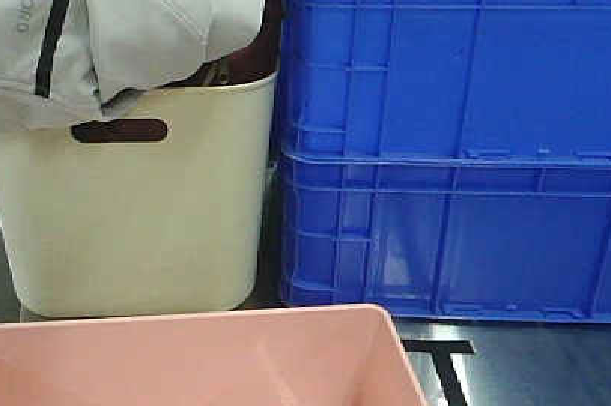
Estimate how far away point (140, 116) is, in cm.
59.1
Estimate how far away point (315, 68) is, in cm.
58.9
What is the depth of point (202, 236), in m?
0.64
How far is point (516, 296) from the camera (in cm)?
68.0
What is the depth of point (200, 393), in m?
0.56
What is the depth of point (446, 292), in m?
0.68
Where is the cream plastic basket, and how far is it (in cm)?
(155, 205), 62.6 cm
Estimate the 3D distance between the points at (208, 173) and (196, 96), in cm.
6.8
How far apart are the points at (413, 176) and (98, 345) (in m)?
0.29
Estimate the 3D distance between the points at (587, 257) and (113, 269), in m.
0.42
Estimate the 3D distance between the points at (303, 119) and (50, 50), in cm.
22.7
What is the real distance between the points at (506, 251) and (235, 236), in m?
0.24
